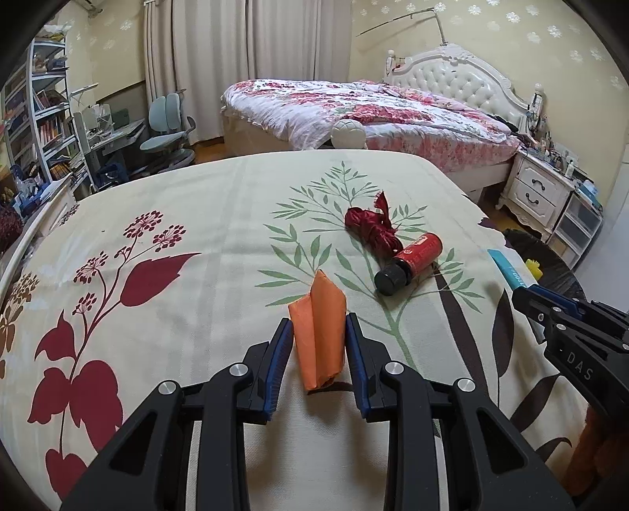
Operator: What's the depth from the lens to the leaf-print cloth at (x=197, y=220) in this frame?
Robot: The range from the camera to the leaf-print cloth at (x=197, y=220) is 0.234 m.
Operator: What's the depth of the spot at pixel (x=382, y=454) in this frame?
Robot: The range from the camera to the spot at pixel (x=382, y=454) is 0.095 m.
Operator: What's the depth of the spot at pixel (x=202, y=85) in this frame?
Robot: The range from the camera to the spot at pixel (x=202, y=85) is 1.840 m.
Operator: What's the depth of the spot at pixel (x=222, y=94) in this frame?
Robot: The range from the camera to the spot at pixel (x=222, y=94) is 2.031 m.
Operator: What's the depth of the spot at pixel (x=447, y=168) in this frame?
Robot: The range from the camera to the spot at pixel (x=447, y=168) is 0.900 m.
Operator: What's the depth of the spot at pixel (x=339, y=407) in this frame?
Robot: The range from the camera to the spot at pixel (x=339, y=407) is 0.115 m.
